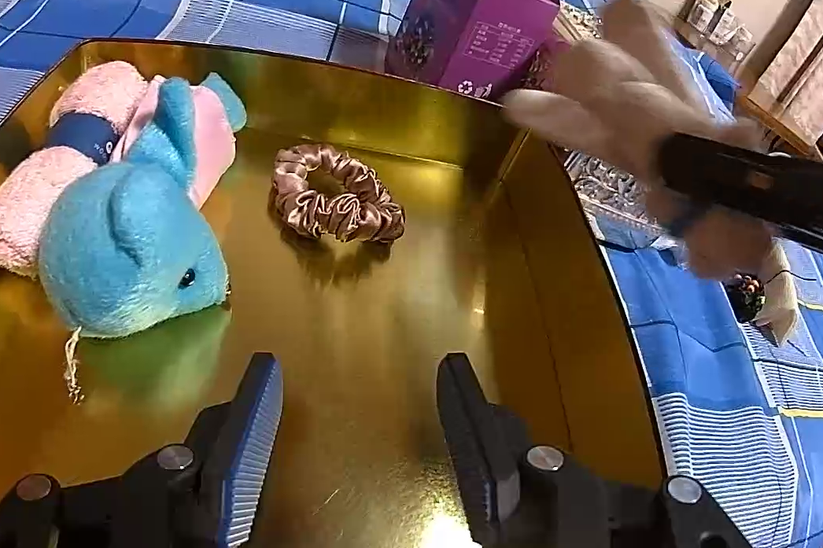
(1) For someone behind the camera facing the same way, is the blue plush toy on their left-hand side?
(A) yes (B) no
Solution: A
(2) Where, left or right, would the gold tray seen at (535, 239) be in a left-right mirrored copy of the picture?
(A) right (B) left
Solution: B
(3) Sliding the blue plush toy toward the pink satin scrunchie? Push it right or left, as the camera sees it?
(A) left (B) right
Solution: B
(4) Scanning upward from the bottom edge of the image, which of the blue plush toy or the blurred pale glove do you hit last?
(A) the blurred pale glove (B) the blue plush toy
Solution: A
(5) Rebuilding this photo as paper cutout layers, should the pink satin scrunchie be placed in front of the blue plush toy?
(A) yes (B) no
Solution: B
